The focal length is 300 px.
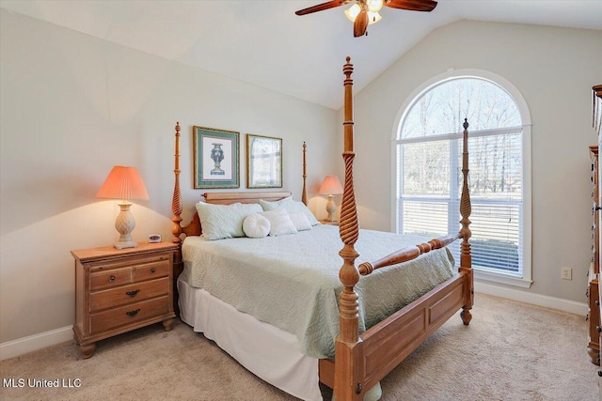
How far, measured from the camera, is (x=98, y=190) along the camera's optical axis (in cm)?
267

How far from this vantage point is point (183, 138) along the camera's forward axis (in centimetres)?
323

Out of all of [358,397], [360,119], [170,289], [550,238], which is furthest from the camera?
[360,119]

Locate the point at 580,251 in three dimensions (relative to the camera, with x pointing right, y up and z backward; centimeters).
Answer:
(276, -50, -299)

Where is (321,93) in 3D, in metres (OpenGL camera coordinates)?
(0.30, 1.59, -4.51)

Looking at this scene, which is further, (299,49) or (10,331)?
(299,49)

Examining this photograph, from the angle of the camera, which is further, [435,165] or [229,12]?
[435,165]

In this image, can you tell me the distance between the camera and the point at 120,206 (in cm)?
258

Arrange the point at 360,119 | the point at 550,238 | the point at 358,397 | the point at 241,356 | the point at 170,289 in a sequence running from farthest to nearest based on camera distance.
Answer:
1. the point at 360,119
2. the point at 550,238
3. the point at 170,289
4. the point at 241,356
5. the point at 358,397

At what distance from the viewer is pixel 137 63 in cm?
288

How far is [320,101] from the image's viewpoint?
468cm

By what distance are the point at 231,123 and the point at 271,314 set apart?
248 centimetres

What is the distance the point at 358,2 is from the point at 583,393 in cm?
296

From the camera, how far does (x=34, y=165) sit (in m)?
2.36

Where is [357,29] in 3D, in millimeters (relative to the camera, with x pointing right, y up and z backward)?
(483, 1454, -2578)

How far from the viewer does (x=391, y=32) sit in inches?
146

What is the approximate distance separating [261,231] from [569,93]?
333 cm

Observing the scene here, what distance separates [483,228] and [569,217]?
2.67 feet

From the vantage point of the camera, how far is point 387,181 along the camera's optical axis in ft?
14.5

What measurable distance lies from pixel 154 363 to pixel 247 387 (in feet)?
2.48

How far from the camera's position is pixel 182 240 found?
3076mm

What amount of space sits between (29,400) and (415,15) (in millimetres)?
4737

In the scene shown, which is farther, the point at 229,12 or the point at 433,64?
the point at 433,64
